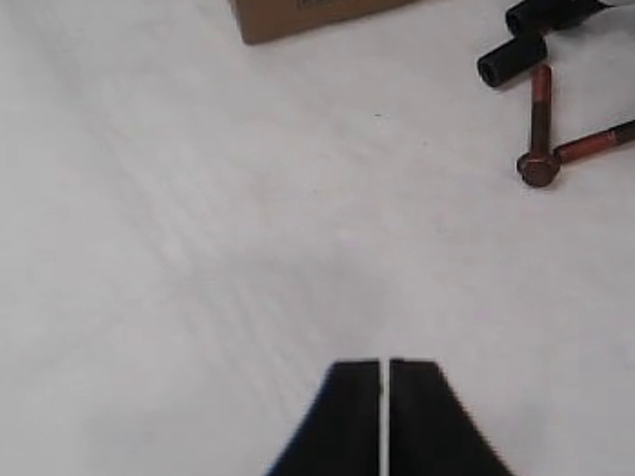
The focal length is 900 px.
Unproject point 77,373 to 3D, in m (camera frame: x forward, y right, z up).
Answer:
(0.394, -0.101, -0.057)

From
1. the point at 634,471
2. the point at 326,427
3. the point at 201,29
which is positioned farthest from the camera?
the point at 201,29

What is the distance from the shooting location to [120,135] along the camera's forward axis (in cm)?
45.1

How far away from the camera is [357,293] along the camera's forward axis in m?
0.401

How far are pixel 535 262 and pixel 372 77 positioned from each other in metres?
0.131

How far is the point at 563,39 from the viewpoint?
0.461 metres

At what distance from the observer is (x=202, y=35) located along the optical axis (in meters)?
0.480

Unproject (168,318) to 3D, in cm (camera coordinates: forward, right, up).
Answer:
(40.2, -6.5, -3.5)

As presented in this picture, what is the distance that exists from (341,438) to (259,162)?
0.350 meters

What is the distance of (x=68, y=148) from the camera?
45.0 centimetres

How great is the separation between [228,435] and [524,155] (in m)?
0.184

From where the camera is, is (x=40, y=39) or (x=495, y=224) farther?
(x=40, y=39)

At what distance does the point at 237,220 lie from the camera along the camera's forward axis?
42.3 centimetres

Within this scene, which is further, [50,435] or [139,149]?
[139,149]

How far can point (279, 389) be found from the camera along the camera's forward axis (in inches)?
15.08

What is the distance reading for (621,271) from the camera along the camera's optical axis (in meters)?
0.396

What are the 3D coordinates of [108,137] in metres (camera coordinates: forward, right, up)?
(0.451, -0.103, 0.050)

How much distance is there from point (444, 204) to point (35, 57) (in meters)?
0.230

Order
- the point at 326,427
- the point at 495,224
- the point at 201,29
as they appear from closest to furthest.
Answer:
the point at 326,427
the point at 495,224
the point at 201,29

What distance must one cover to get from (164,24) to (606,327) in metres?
0.277

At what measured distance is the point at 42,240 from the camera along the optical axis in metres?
0.426

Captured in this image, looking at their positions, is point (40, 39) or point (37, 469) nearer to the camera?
point (37, 469)
